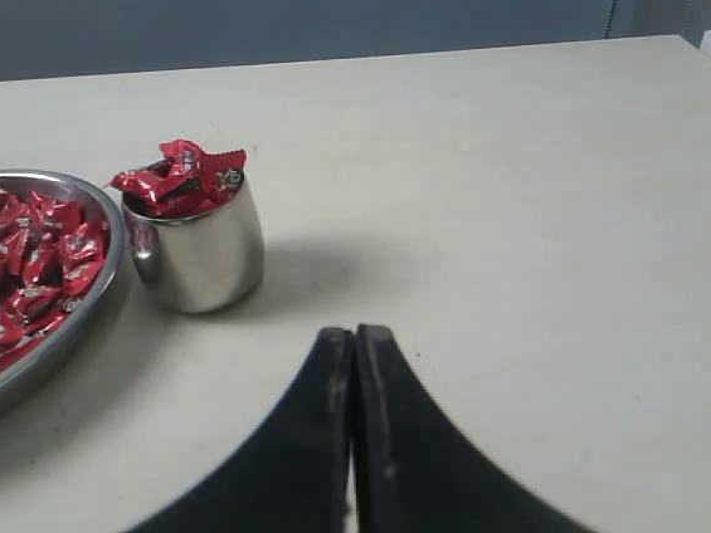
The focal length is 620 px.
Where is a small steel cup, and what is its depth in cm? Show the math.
Location: (199, 263)
Endpoints: (133, 256), (261, 241)
Apparent span = sqrt((261 - 133)^2 + (256 - 241)^2) = 129 px
Real span ≈ 7.1 cm
Depth = focal length * real span / apparent span = 620 * 7.1 / 129 = 34.1 cm
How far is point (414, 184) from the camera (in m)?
0.47
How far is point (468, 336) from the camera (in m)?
0.35
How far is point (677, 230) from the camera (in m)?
0.41
